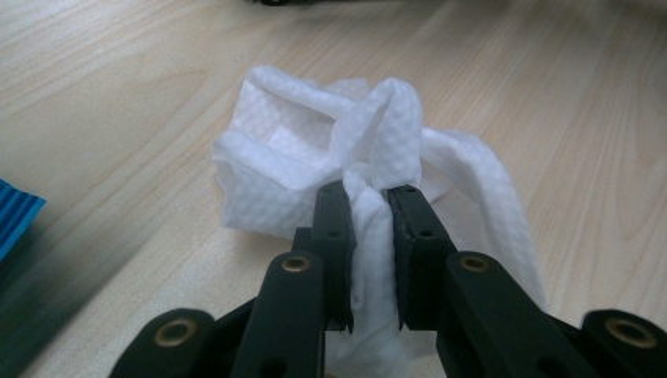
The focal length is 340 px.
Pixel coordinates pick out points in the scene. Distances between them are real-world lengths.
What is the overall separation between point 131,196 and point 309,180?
5.8cm

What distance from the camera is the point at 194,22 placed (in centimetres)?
13.9

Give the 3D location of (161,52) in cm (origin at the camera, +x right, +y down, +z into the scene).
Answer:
(-6.6, -5.2, 13.0)

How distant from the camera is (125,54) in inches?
5.00

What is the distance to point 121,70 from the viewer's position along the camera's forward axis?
124 mm

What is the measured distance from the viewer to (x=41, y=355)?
86mm

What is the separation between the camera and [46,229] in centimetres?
9.8

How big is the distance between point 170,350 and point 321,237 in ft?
0.109

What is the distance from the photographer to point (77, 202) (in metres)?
0.102

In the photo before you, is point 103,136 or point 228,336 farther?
point 103,136

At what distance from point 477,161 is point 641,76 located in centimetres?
15.9

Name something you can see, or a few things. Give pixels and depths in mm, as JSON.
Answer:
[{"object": "blue wipes packet", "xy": [16, 216], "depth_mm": 69}, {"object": "crumpled white wipe", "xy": [315, 148], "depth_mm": 102}]

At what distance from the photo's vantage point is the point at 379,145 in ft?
0.309

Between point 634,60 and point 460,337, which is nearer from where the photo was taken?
point 460,337

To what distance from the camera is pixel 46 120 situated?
0.111 metres

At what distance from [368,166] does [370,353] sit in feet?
0.158

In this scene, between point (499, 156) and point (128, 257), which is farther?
point (499, 156)

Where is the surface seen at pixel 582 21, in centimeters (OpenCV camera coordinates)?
(14.0, -9.4, 19.0)
